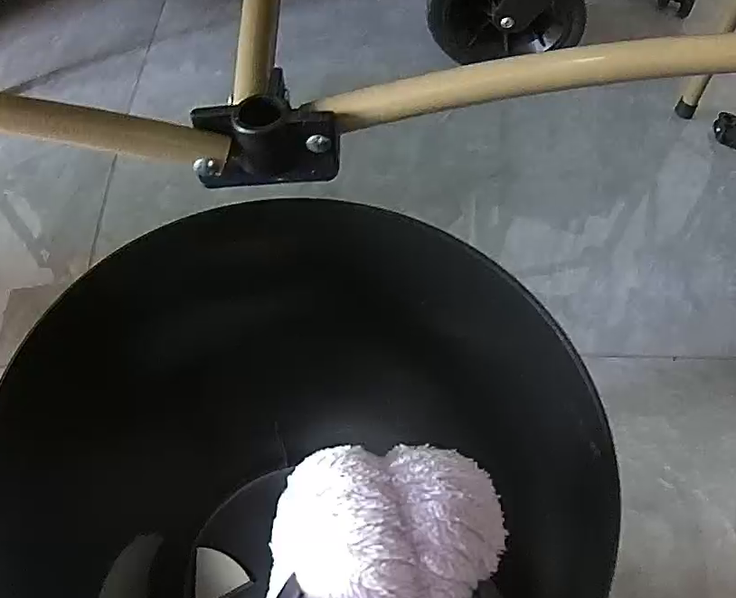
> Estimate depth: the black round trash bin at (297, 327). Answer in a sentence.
The distance from the camera to the black round trash bin at (297, 327) comes out to 327mm.
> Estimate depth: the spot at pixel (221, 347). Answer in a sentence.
The distance from the camera to the spot at pixel (221, 347) comes out to 320mm.
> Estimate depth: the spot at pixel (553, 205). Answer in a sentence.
The distance from the camera to the spot at pixel (553, 205) comes out to 631mm.
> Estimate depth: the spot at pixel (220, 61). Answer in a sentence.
The distance from the camera to the spot at pixel (220, 61) comes out to 728mm.
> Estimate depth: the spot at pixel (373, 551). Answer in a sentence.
The distance from the camera to the spot at pixel (373, 551) comes out to 124mm.
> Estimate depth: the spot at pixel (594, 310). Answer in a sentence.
The distance from the camera to the spot at pixel (594, 310) comes out to 570mm.
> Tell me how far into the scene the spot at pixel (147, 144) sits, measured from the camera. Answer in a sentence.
From the look of it, the spot at pixel (147, 144) is 215mm from the camera.
